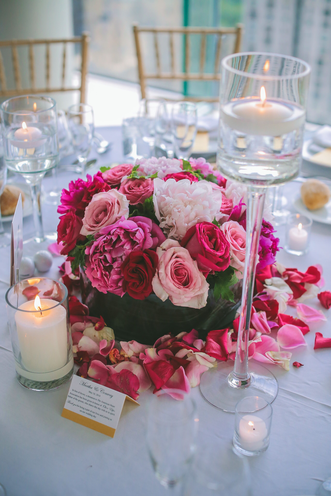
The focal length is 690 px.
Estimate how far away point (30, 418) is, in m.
0.813
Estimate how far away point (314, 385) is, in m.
0.866
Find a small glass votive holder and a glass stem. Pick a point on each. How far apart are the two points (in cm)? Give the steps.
Small glass votive holder: pixel (40, 333), depth ≈ 81.4 cm
Glass stem: pixel (247, 286), depth ≈ 78.7 cm
Gap across the image ≈ 24.8 cm
Depth gap = 81.4 - 78.7 = 2.7 cm
Straight-line distance = sqrt(gap across the image^2 + depth gap^2) = sqrt(24.8^2 + 2.7^2) = 24.9 cm
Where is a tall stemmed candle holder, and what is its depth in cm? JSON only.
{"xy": [259, 168], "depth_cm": 68.9}
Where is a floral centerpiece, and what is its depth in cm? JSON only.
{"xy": [160, 240], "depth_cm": 84.7}
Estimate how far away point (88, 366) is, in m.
0.871
